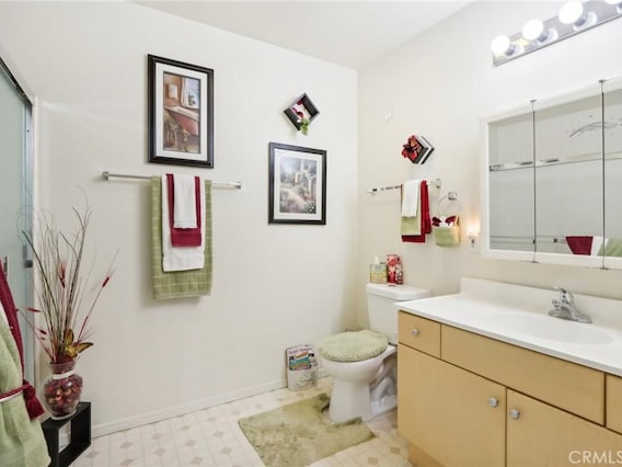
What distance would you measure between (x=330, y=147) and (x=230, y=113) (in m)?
0.81

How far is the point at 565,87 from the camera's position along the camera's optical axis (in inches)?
56.5

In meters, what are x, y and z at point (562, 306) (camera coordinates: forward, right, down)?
(1.35, 1.07, 0.31)

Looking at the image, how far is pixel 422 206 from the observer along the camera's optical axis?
79.1 inches

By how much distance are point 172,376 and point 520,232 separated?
2146 millimetres

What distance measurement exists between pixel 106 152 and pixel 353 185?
1729 millimetres

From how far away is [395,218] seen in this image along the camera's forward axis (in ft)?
7.77

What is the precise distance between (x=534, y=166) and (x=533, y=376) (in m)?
0.99

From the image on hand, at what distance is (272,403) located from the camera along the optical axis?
218 cm

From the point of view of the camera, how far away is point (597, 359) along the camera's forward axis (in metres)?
0.91

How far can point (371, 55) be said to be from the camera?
96.9 inches

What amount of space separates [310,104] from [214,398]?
2171mm

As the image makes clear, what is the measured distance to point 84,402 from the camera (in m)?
1.79

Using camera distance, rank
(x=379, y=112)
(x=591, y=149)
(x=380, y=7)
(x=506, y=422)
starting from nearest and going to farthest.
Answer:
1. (x=506, y=422)
2. (x=591, y=149)
3. (x=380, y=7)
4. (x=379, y=112)

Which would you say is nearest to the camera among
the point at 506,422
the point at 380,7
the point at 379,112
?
the point at 506,422

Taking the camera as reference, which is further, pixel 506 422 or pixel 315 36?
pixel 315 36

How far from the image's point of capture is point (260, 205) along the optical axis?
7.67 feet

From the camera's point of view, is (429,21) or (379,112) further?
(379,112)

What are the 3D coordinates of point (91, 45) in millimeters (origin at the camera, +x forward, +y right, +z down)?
(1865, -1214, -1042)

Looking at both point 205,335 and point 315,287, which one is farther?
point 315,287

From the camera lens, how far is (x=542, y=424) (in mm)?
1020

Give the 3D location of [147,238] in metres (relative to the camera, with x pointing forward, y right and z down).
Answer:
(2.00, -0.98, 0.03)

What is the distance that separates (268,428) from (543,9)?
2.61m
